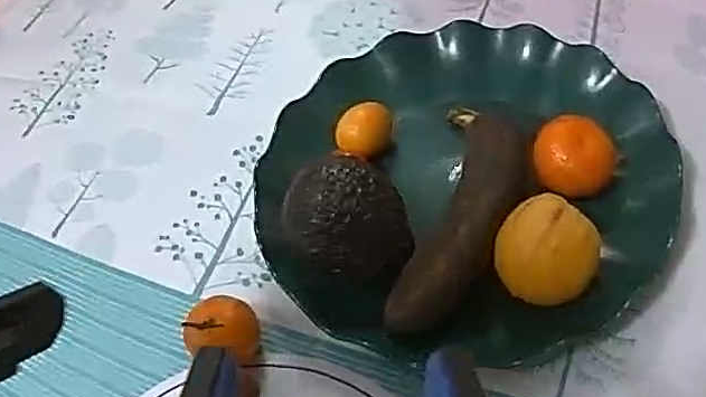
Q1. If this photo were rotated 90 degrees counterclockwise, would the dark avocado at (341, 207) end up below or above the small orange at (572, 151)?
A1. below

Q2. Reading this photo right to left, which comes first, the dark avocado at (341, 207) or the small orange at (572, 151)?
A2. the small orange

